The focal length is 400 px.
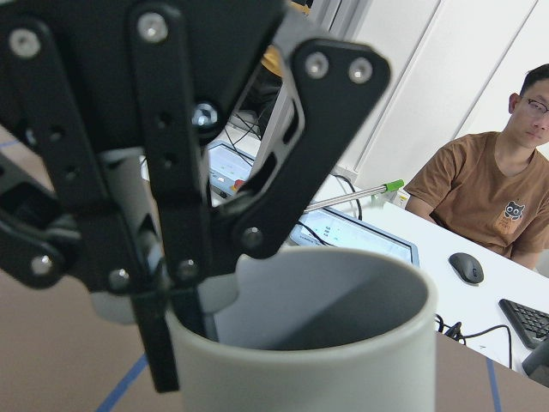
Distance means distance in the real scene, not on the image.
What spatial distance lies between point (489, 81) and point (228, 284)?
2434 mm

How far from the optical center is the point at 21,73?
8.2cm

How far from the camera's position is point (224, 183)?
0.917 m

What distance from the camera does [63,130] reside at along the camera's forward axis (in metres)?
0.088

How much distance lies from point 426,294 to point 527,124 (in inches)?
55.15

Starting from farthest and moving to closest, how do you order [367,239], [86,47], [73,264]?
[367,239]
[73,264]
[86,47]

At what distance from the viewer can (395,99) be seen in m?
2.303

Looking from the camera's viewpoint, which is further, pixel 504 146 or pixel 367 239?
pixel 504 146

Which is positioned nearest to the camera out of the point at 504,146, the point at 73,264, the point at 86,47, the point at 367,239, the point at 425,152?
the point at 86,47

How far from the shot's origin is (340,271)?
153 mm

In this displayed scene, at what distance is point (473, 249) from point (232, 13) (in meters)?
1.257

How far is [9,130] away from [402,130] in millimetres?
2449

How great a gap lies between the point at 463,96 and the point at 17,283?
2.319 m

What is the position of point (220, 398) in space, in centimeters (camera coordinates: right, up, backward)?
(-1.4, -4.8, -9.9)

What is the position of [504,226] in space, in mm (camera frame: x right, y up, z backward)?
(800, -75, -1383)

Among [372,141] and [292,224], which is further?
[372,141]

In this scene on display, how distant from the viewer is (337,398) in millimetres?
94

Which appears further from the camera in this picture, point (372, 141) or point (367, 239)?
point (372, 141)

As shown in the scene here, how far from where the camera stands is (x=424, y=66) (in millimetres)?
2194

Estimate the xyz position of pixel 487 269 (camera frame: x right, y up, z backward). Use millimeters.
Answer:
(585, -180, -1093)

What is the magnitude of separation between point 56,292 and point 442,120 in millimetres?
2279

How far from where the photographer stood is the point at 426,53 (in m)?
2.167

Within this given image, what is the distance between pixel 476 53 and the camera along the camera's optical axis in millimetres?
2100
